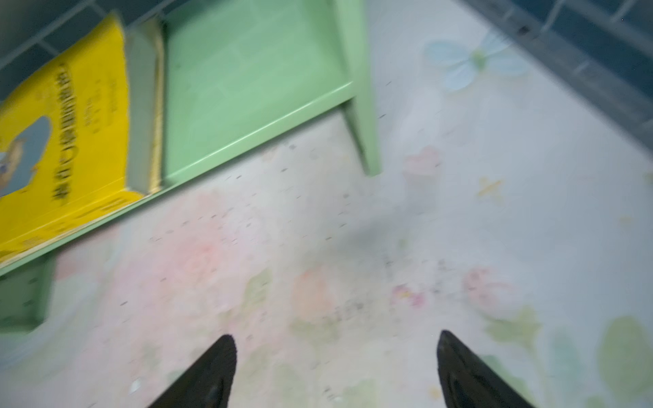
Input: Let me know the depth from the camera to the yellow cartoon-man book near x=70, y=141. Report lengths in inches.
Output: 6.5 in.
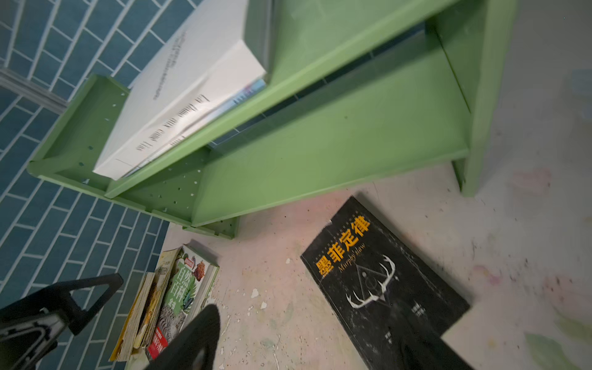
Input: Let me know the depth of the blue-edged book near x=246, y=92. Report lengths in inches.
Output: 6.9 in.
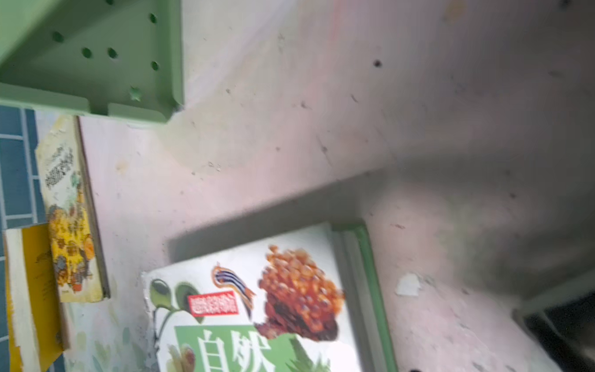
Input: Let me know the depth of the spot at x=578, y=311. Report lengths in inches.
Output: 3.6 in.
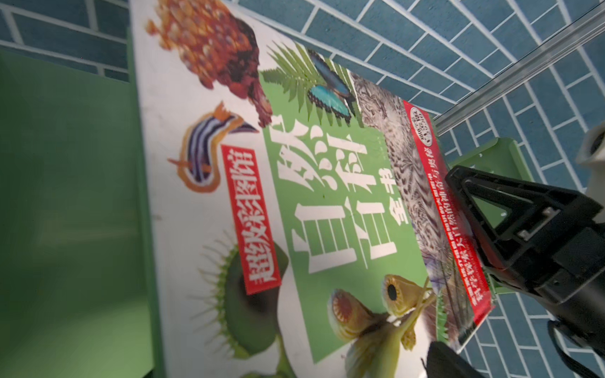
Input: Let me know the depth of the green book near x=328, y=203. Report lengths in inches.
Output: 4.4 in.
